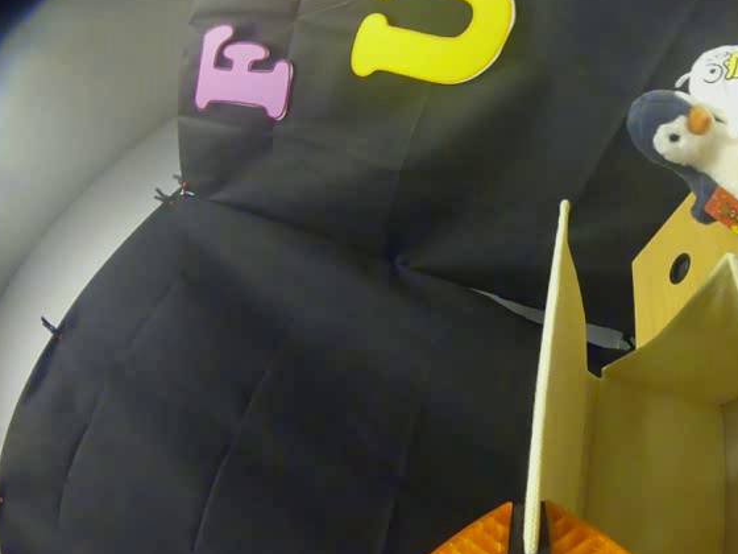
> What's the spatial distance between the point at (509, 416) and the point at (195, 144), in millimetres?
approximately 1148 millimetres
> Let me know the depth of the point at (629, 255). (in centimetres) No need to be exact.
approximately 80 centimetres
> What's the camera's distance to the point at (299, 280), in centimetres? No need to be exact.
approximately 102 centimetres
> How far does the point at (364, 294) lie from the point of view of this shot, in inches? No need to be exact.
approximately 39 inches
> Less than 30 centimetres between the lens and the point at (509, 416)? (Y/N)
N
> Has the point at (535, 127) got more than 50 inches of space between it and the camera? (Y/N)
N
